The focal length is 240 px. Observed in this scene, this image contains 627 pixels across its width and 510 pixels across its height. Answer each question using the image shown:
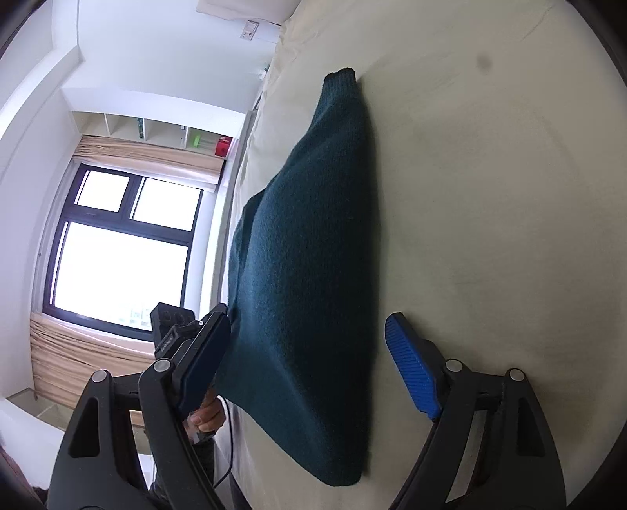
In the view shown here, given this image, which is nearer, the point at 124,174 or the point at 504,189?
the point at 504,189

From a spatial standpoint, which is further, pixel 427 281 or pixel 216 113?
pixel 216 113

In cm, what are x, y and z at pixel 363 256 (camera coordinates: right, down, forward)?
(3.4, 0.2, 14.2)

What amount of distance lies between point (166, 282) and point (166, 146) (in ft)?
4.618

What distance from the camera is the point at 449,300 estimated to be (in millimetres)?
94

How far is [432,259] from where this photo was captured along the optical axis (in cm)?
10.6

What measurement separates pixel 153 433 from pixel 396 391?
0.364ft

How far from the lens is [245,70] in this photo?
57.45 inches

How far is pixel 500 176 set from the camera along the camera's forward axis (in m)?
0.077

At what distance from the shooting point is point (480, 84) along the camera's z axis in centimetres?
8.2

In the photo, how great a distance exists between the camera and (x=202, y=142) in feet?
6.906

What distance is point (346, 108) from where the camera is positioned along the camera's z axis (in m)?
0.172

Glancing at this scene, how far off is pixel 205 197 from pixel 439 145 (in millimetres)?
2656

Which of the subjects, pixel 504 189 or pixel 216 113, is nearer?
pixel 504 189

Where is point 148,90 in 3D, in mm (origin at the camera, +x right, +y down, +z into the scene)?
(-1254, -1285, 1276)

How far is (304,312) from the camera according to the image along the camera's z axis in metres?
0.133

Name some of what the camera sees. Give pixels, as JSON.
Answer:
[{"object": "window", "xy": [122, 243]}]

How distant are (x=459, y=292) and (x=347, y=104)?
16.7cm
